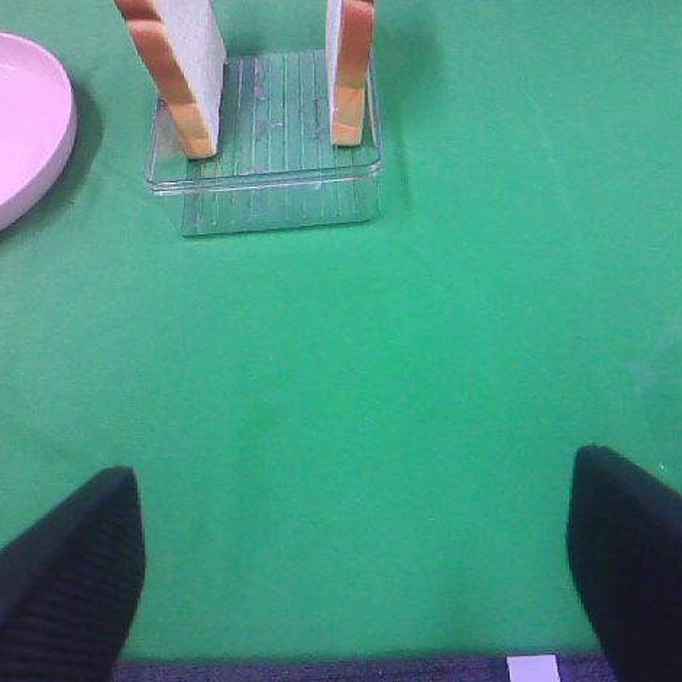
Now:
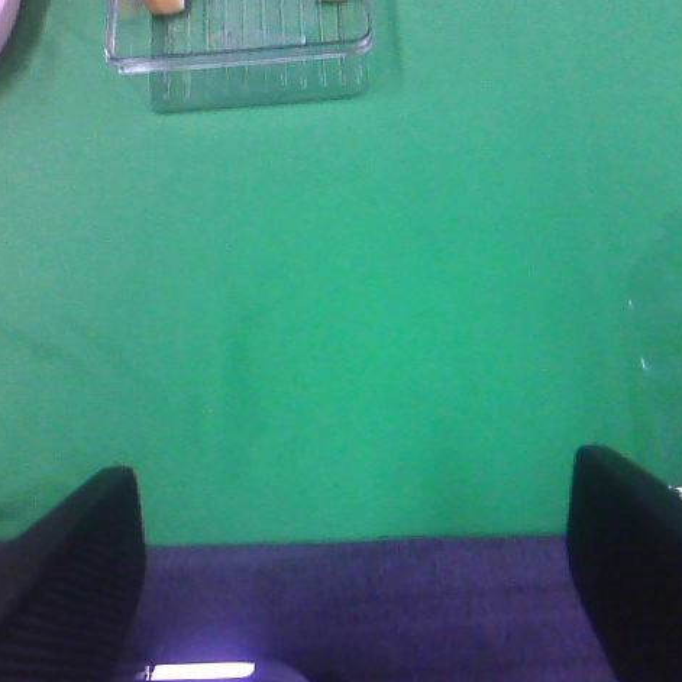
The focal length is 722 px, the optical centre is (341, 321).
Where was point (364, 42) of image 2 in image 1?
[374, 167]
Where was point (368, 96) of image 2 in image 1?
[379, 223]
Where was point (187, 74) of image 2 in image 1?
[215, 198]
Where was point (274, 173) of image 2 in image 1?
[290, 289]
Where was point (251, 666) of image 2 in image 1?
out of view
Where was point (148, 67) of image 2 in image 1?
[182, 189]
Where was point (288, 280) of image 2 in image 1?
[300, 386]
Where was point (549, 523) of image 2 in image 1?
[572, 639]
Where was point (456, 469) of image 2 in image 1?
[471, 579]
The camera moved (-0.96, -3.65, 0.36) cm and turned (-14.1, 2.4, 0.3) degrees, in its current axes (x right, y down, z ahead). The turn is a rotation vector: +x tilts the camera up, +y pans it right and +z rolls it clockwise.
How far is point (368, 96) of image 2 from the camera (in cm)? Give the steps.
In image 1: (379, 223)
Lens distortion: small
Corrected for the turn = (379, 223) rotated by (14.1, -2.4, -0.3) degrees = (349, 32)
Disparity in y = 32 - 96 = -64 px
Pixels from centre = 32 - 321 = -289 px
Depth = (focal length · move down - pixels from centre · move ahead) / disparity = (722 · (-3.65) - (-289) · 0.36) / (-64) = (-2635.3 - (-104.04)) / (-64) = -2531.26 / (-64) = 39.6 cm
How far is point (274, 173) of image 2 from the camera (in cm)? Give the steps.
In image 1: (290, 289)
Lens distortion: small
Corrected for the turn = (290, 289) rotated by (14.1, -2.4, -0.3) degrees = (256, 105)
Disparity in y = 105 - 173 = -68 px
Pixels from centre = 105 - 321 = -216 px
Depth = (focal length · move down - pixels from centre · move ahead) / disparity = (722 · (-3.65) - (-216) · 0.36) / (-68) = (-2635.3 - (-77.76)) / (-68) = -2557.54 / (-68) = 37.6 cm
